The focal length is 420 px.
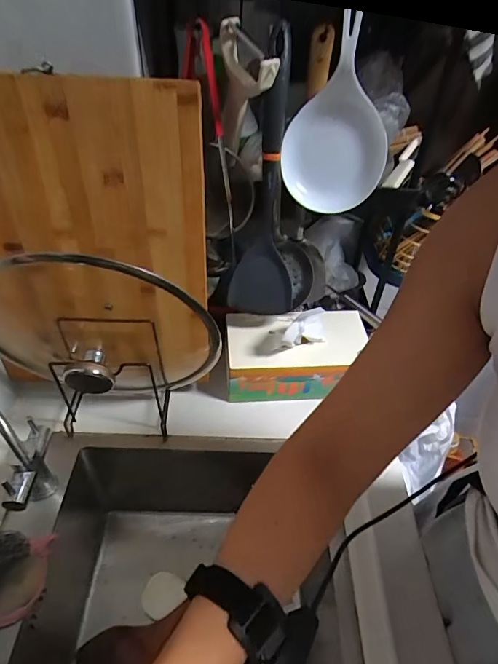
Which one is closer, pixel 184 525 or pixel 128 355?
pixel 128 355

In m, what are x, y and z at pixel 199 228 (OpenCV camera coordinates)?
(-0.058, -0.122, 0.495)

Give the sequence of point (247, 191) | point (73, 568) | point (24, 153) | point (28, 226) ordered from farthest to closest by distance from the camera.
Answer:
point (73, 568) → point (247, 191) → point (28, 226) → point (24, 153)

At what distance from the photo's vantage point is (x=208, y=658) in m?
0.274

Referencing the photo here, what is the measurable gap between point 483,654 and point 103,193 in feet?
1.925

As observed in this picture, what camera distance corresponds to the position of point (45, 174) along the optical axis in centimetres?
45.8

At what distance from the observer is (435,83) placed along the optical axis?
0.656 metres

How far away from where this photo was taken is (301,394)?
27.54 inches

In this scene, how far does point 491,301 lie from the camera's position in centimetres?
24.6

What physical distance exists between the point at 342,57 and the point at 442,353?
0.339 meters

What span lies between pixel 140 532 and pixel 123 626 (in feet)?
0.432

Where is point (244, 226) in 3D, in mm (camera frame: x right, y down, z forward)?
(-7, -148, 589)

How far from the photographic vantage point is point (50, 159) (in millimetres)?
449

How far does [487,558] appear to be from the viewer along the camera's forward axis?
368 millimetres

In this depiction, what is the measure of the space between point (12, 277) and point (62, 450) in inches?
10.43

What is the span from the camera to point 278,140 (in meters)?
0.548

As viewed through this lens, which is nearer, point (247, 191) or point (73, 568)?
point (247, 191)

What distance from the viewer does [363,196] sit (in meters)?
0.538

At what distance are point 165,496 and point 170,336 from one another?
0.279m

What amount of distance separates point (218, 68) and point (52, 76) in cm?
24.4

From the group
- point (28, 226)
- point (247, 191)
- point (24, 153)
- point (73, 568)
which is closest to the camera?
point (24, 153)

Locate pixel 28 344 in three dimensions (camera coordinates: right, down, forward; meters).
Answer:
(-0.301, 0.016, 0.574)

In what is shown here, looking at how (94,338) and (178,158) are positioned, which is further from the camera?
(94,338)
